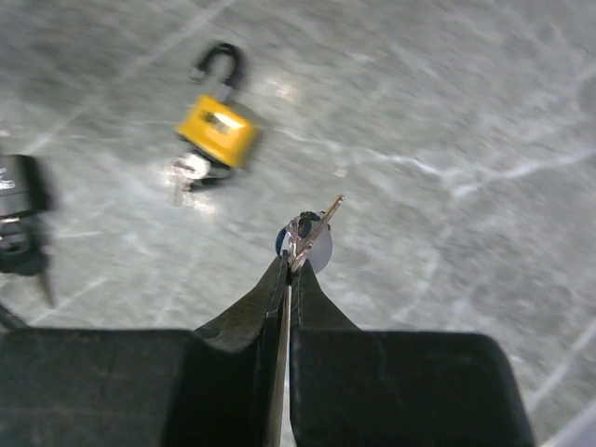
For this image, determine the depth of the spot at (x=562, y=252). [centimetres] 26.6 cm.
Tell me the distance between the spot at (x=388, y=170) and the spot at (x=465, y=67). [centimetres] 8.9 cm.
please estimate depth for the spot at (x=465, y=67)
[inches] 10.1 in.
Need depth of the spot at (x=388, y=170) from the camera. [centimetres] 27.4 cm.
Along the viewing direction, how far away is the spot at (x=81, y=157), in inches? 12.0 in.
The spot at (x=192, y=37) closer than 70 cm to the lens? Yes.
